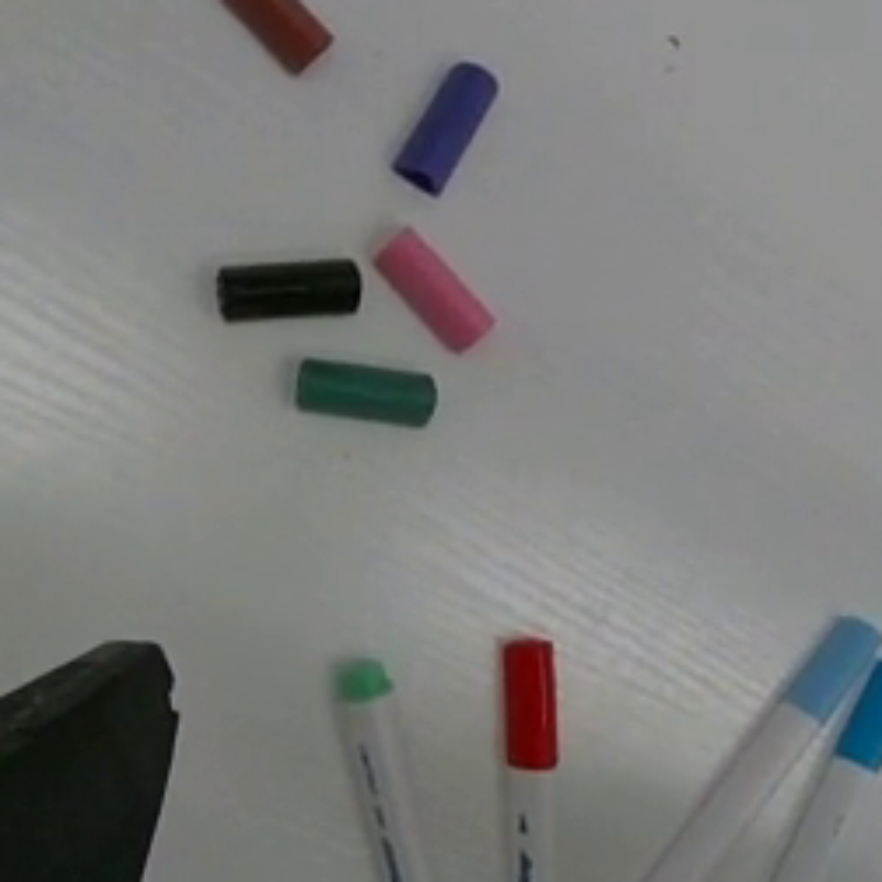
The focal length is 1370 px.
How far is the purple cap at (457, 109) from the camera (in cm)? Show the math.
Actual span ≈ 3.2 cm
Endpoints: (414, 182), (482, 68)
Span in the image = √((482 − 414)² + (182 − 68)²) = 133 px
Distance = focal length × actual span ÷ span in the image = 1370 × 3.2 ÷ 133 = 33.0 cm
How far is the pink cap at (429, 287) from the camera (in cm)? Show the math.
Actual span ≈ 3.0 cm
Endpoints: (389, 243), (478, 342)
Span in the image = √((478 − 389)² + (342 − 243)²) = 133 px
Distance = focal length × actual span ÷ span in the image = 1370 × 3.0 ÷ 133 = 30.9 cm
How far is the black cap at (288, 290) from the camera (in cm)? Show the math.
Actual span ≈ 3.1 cm
Endpoints: (217, 294), (361, 286)
Span in the image = √((361 − 217)² + (294 − 286)²) = 144 px
Distance = focal length × actual span ÷ span in the image = 1370 × 3.1 ÷ 144 = 29.5 cm
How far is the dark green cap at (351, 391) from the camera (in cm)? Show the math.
Actual span ≈ 3.1 cm
Endpoints: (296, 384), (435, 403)
Span in the image = √((435 − 296)² + (403 − 384)²) = 140 px
Distance = focal length × actual span ÷ span in the image = 1370 × 3.1 ÷ 140 = 30.3 cm
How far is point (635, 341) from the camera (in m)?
0.343
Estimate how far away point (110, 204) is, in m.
0.294
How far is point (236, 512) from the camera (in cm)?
30.6
